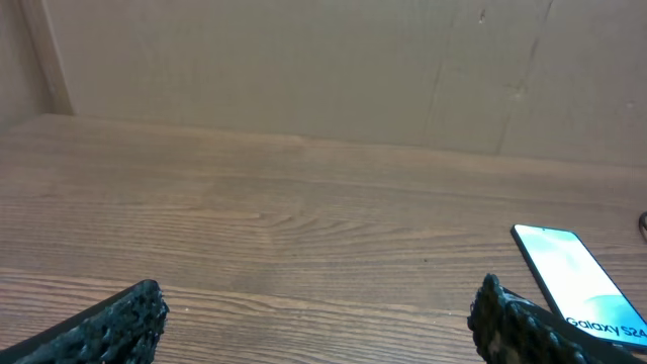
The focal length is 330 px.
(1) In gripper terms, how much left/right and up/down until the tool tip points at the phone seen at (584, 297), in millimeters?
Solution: right 254 millimeters, then down 168 millimeters
